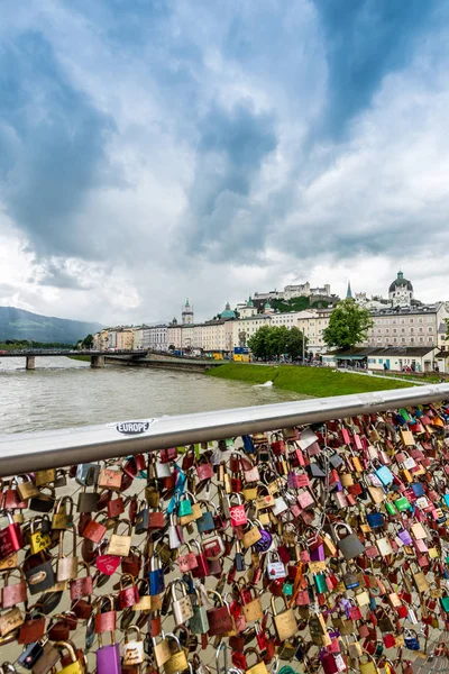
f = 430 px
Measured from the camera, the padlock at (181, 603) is 72.6 cm away.
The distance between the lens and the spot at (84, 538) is 71.8 cm.
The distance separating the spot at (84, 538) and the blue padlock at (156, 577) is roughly 13.6 cm.
